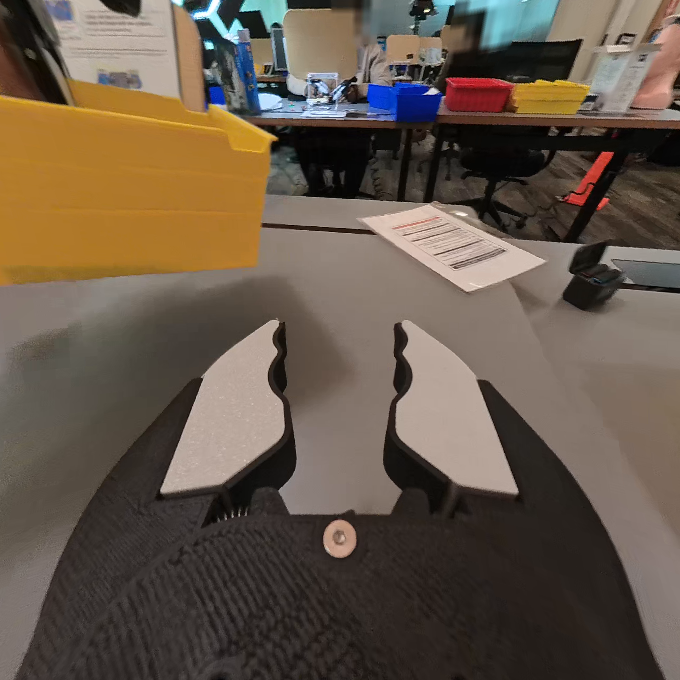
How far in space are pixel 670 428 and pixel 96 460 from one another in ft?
1.970

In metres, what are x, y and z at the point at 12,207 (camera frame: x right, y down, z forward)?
(-0.179, -0.072, 0.156)

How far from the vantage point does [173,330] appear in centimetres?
34.7

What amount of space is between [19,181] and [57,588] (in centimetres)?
20.1

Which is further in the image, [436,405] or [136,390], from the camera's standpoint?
[136,390]

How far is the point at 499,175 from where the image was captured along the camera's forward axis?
187.0 centimetres

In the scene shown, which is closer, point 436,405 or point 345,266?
point 436,405

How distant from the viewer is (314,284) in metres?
0.418

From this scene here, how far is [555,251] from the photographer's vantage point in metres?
0.632

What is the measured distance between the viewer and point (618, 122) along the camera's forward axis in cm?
128.4

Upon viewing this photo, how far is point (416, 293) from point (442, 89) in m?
2.473

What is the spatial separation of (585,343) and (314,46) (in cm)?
171.3

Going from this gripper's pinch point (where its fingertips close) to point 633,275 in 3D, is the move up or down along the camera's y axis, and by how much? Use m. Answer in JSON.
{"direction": "up", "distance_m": 0.119}

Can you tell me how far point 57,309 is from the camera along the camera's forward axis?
0.374 metres

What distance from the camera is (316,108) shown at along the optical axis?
162.0 centimetres

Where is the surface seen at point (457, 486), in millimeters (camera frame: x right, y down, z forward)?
(25, 32, 62)

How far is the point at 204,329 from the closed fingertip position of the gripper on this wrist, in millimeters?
263

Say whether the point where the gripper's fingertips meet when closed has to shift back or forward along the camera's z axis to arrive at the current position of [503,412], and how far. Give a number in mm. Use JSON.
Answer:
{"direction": "back", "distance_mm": 65}

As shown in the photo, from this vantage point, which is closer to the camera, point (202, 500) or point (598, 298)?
point (202, 500)

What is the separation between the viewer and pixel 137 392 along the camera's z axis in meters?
0.284

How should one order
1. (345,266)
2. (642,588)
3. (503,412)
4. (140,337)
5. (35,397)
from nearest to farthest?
(503,412)
(642,588)
(35,397)
(140,337)
(345,266)

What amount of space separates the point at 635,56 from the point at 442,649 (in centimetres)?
224.4

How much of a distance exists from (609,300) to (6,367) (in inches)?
34.01

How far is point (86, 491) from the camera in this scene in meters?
0.220

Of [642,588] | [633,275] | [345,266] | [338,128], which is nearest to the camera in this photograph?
[642,588]

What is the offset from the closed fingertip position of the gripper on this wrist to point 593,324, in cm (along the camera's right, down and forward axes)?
(41.1, -1.7, 31.7)

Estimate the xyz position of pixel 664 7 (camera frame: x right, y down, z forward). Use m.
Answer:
(4.622, -4.723, 4.058)
